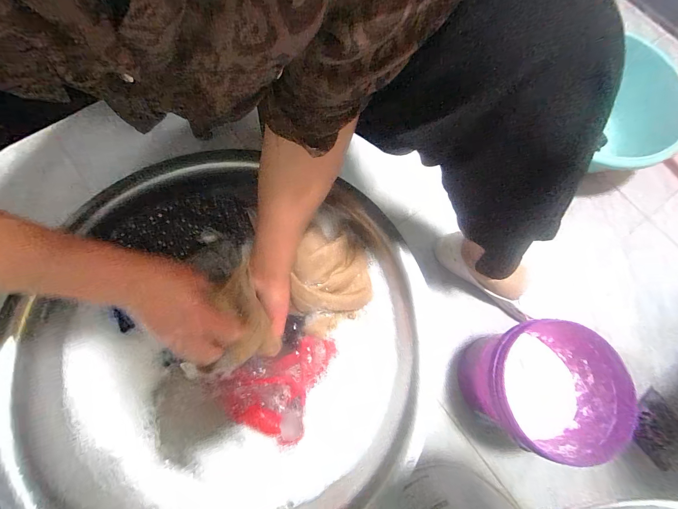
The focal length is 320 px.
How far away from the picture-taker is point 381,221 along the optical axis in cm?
48.9

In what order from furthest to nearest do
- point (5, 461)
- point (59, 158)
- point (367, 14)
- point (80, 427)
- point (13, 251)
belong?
point (59, 158) → point (80, 427) → point (5, 461) → point (13, 251) → point (367, 14)

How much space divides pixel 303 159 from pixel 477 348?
0.409m

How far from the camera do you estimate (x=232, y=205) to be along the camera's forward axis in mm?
472

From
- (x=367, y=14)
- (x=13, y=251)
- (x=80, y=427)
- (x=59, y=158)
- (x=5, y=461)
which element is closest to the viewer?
(x=367, y=14)

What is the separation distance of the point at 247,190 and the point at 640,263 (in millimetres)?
788

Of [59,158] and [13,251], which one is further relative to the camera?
[59,158]

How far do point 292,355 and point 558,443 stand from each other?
398 mm

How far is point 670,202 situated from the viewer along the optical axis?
0.707 m

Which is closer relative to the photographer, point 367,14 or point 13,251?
point 367,14

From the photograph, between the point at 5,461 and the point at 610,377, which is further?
the point at 610,377

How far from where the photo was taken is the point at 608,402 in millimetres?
442

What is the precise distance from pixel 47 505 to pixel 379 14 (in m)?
0.561

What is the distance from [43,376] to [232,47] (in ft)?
1.642

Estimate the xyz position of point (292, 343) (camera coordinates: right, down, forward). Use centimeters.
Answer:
(-7.2, 14.0, 50.5)

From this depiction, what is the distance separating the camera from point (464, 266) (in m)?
0.576

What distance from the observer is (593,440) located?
0.442 m

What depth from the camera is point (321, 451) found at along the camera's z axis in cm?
45.7

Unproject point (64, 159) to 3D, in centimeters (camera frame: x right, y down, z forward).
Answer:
(-54.1, -18.7, 63.2)

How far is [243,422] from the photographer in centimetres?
46.5

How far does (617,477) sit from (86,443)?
2.455ft

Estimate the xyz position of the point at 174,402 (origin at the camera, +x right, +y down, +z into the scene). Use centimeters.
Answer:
(-23.8, 21.5, 46.6)

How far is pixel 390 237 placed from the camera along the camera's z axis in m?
0.484
